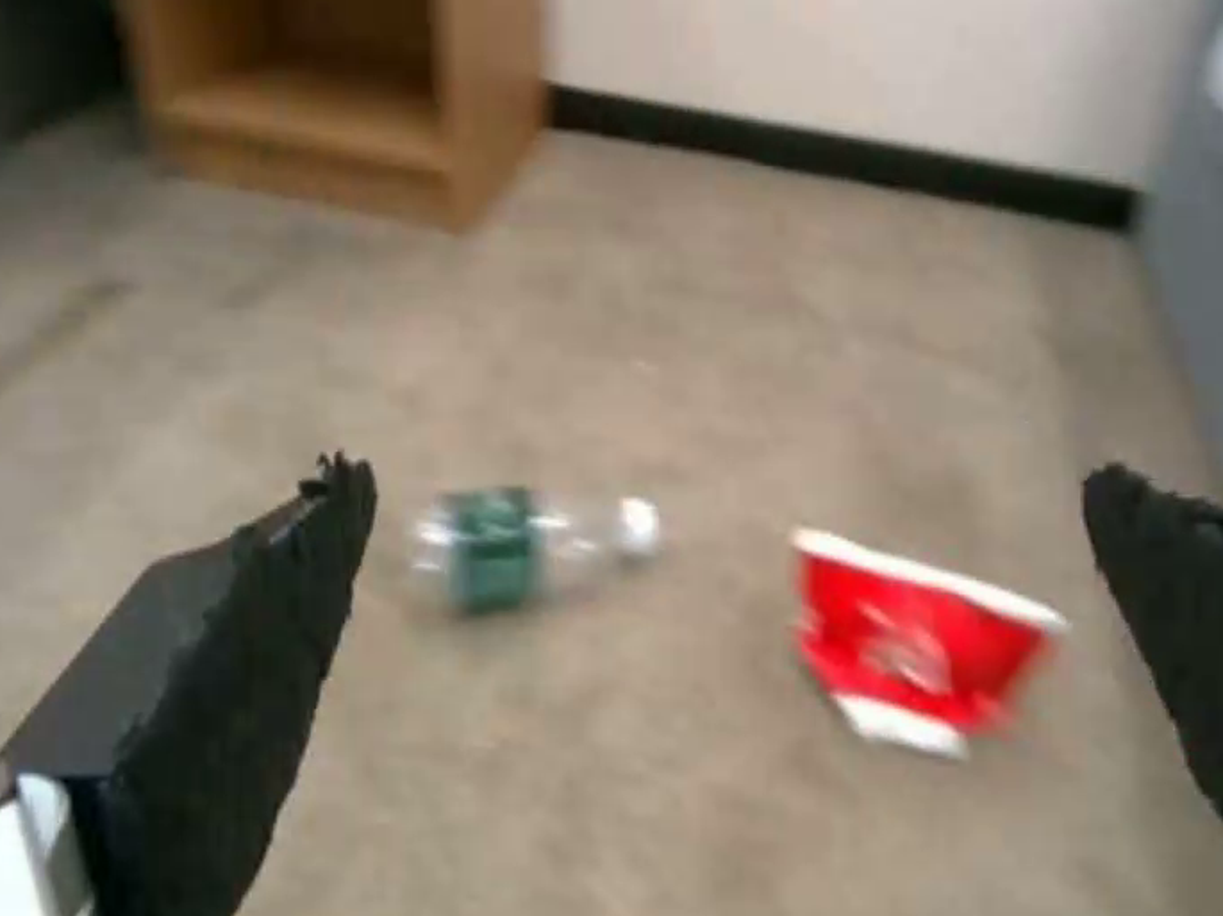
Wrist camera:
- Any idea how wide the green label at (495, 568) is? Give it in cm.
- Best guess: 5.5 cm.
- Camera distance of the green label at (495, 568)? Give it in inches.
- The camera is 23.2 in from the green label at (495, 568).
